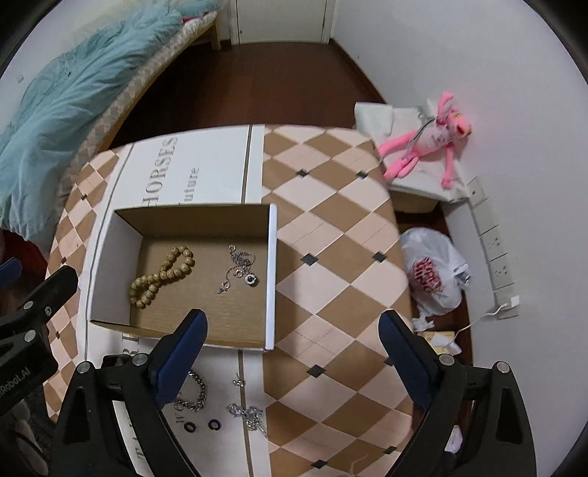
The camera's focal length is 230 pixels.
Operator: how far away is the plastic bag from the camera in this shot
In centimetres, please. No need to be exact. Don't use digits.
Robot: fifty-two centimetres
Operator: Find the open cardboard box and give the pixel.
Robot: (272, 272)
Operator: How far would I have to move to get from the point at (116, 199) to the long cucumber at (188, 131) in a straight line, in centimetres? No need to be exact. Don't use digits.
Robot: not in the image
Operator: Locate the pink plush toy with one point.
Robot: (430, 139)
